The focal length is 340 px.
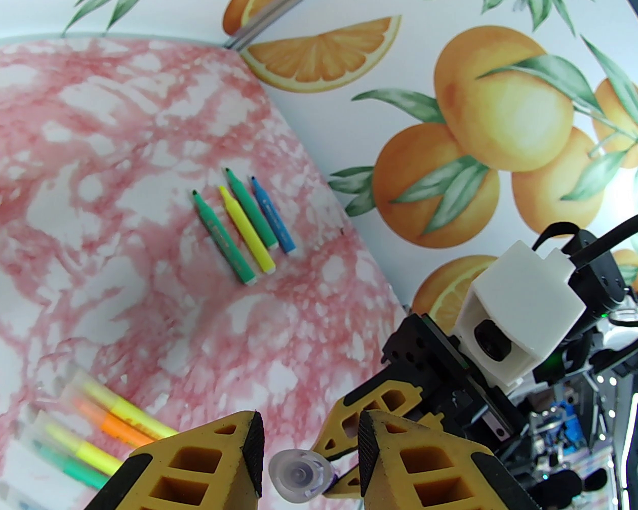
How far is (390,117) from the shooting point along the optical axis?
63.2cm

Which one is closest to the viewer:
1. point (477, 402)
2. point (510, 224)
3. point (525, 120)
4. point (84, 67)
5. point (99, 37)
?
point (477, 402)

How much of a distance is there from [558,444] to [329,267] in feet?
11.427

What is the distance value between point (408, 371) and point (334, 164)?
0.599 meters

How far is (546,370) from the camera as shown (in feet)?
0.701

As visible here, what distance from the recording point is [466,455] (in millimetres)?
62

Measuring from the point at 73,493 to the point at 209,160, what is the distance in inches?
15.61

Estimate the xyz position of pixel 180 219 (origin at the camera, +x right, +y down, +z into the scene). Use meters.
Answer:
(-0.142, -0.037, 0.333)

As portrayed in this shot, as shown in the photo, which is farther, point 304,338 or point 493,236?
point 493,236

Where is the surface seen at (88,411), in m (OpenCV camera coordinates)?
(-0.154, 0.106, 0.170)

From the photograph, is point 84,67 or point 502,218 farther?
point 502,218

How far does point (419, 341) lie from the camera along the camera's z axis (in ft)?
0.580

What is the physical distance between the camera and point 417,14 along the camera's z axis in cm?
51.9

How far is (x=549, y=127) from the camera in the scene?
1.725 feet

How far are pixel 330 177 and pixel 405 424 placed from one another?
0.675 m

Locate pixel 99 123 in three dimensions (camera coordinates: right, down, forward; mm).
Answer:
(-227, -138, 280)

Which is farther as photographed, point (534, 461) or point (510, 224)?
point (534, 461)

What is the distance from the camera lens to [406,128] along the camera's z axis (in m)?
0.630

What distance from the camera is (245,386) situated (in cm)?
31.2

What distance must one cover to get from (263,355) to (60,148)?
0.298 meters

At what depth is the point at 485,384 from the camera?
0.519 ft

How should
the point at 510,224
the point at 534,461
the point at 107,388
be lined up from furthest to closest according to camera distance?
the point at 534,461 > the point at 510,224 > the point at 107,388

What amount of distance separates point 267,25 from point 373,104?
29.3cm
